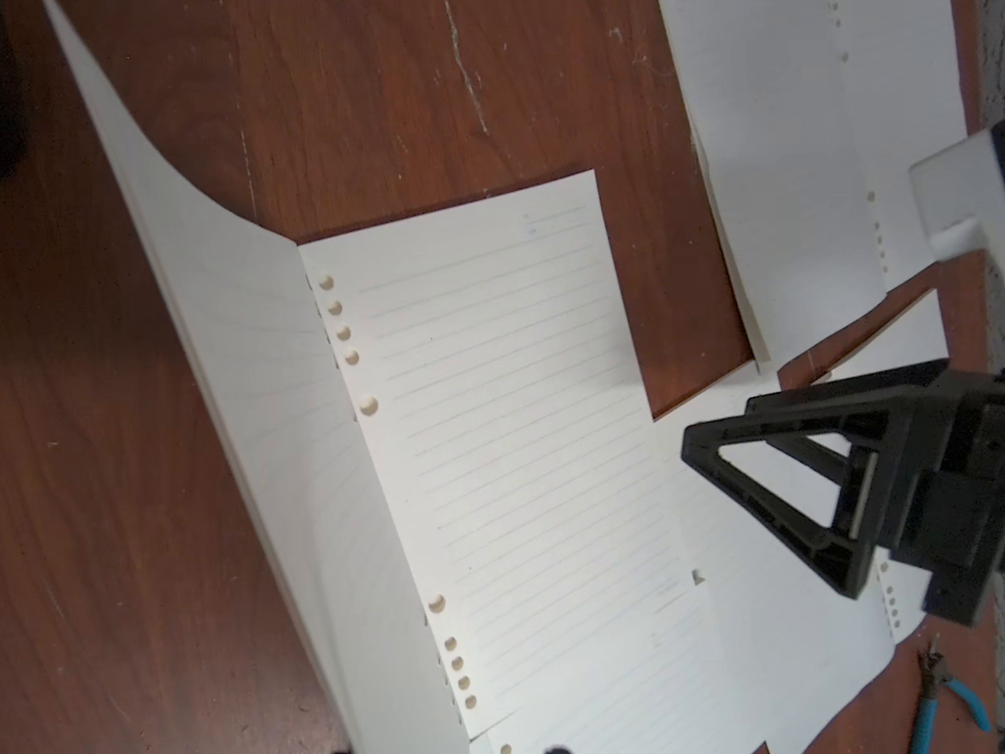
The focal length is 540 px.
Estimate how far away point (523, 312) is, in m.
0.254
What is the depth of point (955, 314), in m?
0.429
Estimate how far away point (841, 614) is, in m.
0.374
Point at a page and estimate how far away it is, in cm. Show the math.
Location: (469, 300)
Edges: (445, 209), (570, 691)
Size in pixels = √((570 - 445)² + (691 - 209)²) = 498 px
Real size ≈ 22.4 cm
Depth = focal length × real size / size in pixels = 540 × 22.4 / 498 = 24.3 cm
